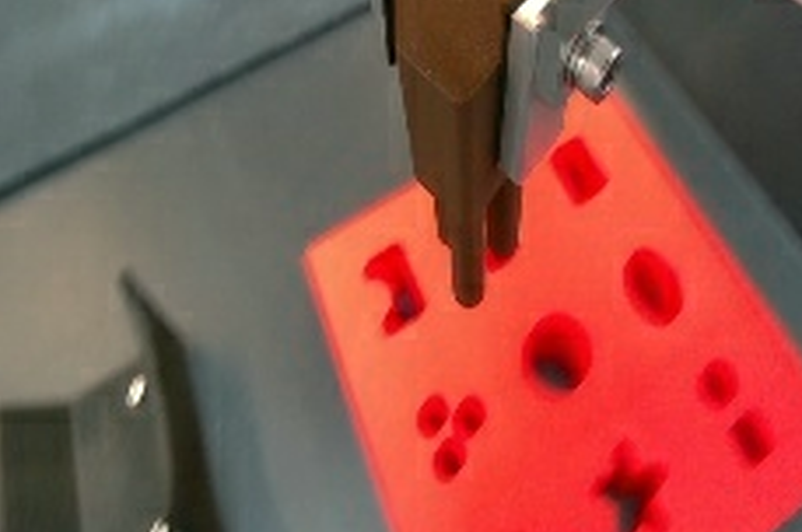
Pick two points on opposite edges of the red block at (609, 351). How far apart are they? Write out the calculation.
Actual size ≈ 22.8 cm
Opposite edges: (386, 506), (737, 263)
Size in the image = sqrt((737 - 386)^2 + (506 - 263)^2) = 427 px
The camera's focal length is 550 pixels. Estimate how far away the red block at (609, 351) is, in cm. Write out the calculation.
Depth = focal length * actual size / size in the image = 550 * 22.8 / 427 = 29.4 cm
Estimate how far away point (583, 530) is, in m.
0.268
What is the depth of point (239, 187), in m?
0.437
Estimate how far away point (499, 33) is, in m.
0.114
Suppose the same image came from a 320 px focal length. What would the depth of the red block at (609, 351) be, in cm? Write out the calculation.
Depth = focal length * actual size / size in the image = 320 * 22.8 / 427 = 17.1 cm
